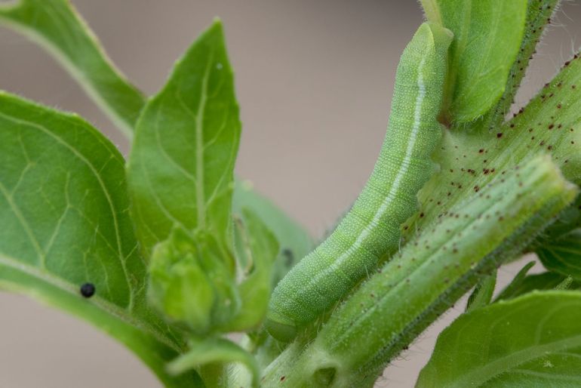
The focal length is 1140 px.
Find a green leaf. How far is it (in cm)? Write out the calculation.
Pixel: (186, 148)
Edge pixels: (148, 257), (216, 21)
Size in pixels = √((216 − 148)² + (257 − 21)²) = 246 px
Physical size ≈ 2.1 cm
Depth = focal length × physical size / size in pixels = 1140 × 2.1 / 246 = 9.7 cm
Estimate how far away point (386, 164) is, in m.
0.120
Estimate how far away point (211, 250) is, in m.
0.097
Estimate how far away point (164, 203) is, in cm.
9.8
